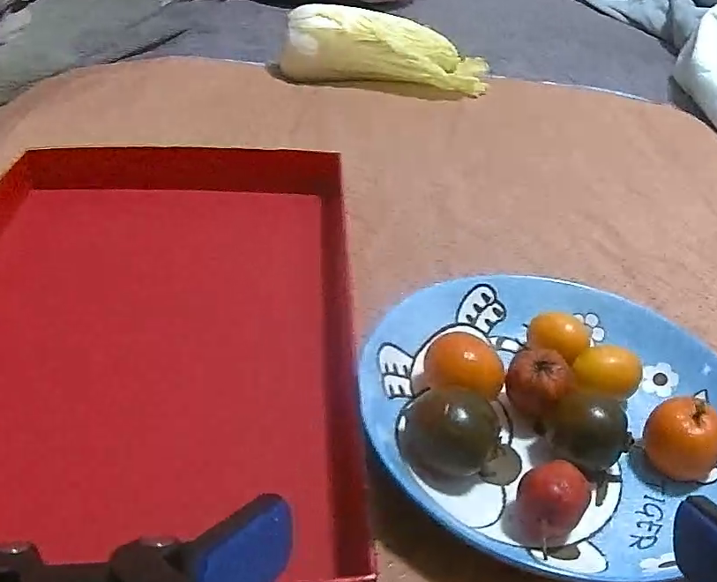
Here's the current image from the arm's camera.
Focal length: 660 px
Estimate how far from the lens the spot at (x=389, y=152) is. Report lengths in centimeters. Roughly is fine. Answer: 53
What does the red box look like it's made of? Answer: It seems to be made of cardboard or stiff paper.
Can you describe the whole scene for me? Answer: An empty red box sits on the left of an orange-tan surface, and a blue plate with a cartoon design holds small round fruits or tomatoes in orange, yellow, red and dark green on the right. A pale yellow-green leafy vegetable, like a small cabbage, lies at the back, with grey fabric beyond it. Two blue-tipped gripper jaws show at the bottom of the view.
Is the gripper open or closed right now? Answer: The gripper is open, with its two blue-tipped jaws spread wide apart.
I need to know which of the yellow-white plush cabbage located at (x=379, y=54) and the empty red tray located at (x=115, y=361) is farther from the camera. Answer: yellow-white plush cabbage
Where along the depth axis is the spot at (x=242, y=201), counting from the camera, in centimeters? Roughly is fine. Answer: 45
